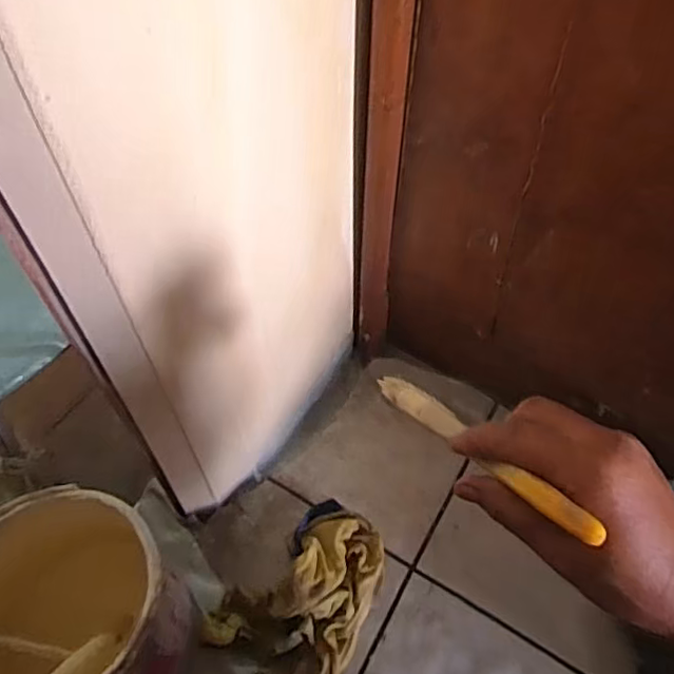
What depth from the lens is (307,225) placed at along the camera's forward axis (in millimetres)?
583

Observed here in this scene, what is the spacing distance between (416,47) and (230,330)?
28.3cm

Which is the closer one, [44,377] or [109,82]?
[109,82]

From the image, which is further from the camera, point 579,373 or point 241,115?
point 579,373

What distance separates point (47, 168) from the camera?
0.30 meters

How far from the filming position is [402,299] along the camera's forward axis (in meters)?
0.77

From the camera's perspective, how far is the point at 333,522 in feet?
2.35

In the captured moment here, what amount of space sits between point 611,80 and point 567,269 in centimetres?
19.6

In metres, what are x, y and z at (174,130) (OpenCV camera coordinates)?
(-0.093, -0.119, 0.353)

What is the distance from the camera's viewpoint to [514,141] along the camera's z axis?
1.630 feet

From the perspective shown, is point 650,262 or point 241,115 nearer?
point 241,115

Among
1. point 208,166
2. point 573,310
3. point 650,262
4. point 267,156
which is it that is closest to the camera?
point 208,166

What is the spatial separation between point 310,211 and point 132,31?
29.0 cm

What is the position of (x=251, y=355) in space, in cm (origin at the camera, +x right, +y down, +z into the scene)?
(-8.3, 1.8, 61.4)

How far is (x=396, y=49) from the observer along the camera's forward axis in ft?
1.58

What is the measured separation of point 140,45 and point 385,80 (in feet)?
0.84

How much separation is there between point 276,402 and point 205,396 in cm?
18.1

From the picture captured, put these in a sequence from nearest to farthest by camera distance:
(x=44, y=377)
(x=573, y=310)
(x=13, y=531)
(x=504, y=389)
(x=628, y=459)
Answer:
(x=628, y=459) < (x=573, y=310) < (x=13, y=531) < (x=504, y=389) < (x=44, y=377)

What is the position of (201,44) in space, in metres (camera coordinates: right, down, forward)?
(-0.075, -0.163, 0.337)

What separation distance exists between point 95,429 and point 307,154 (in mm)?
506

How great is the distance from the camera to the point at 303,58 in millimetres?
435

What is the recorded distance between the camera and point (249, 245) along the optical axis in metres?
0.50

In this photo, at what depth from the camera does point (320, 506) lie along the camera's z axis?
2.442ft
